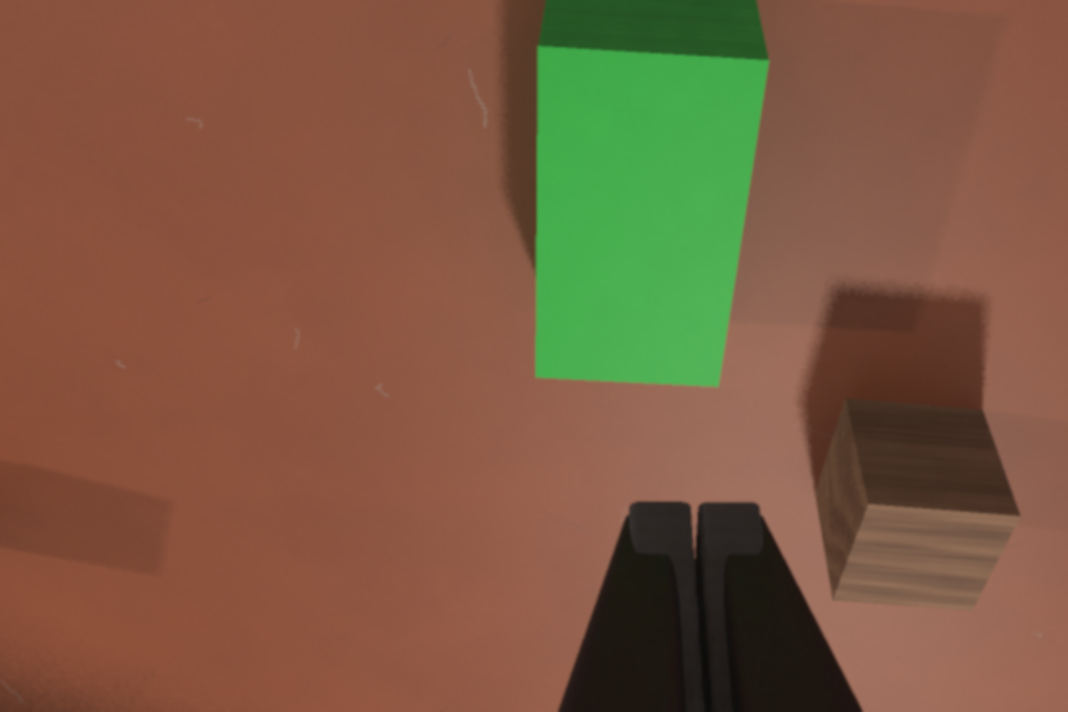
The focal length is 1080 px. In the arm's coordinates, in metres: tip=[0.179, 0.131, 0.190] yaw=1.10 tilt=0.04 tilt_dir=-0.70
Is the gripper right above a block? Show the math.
Block: at (643, 184)
Going straight down, the gripper lands at: (675, 183)
Error right in the picture ≈ -0.007 m
Error up in the picture ≈ 0.000 m
Picture right, in the arm's axes = (cos(yaw), sin(yaw)) = (cos(1.10), sin(1.10)) = (0.454, 0.891)
Picture up, in the arm's axes = (-sin(yaw), cos(yaw)) = (-0.891, 0.454)
Move = error right × picture right + error up × picture up = -0.007 × (0.454, 0.891) + 0.000 × (-0.891, 0.454) = (-0.003, -0.006) m
New position = tip + move = (0.179, 0.131) + (-0.003, -0.006) = (0.176, 0.125) m
Distance to move = √((-0.003)² + (-0.006)²) = 0.007 m
Lined up (within 0.02 m)? 0.007 < 0.02, so yes
